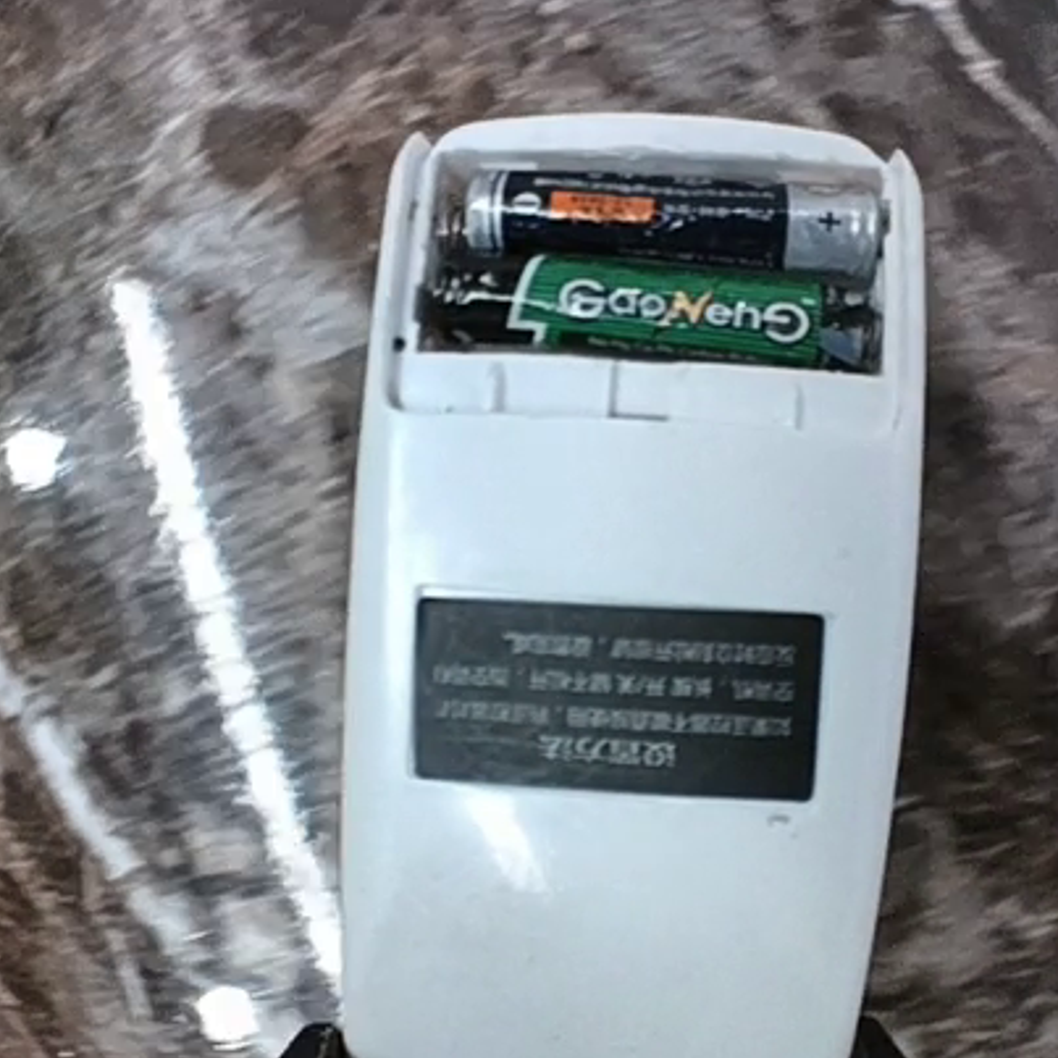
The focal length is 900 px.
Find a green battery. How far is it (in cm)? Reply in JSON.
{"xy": [552, 303], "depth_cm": 8.3}
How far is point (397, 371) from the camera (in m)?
0.083
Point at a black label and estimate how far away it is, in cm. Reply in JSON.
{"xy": [652, 702], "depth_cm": 8.0}
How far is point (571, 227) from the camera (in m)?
0.083
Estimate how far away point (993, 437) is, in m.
0.108
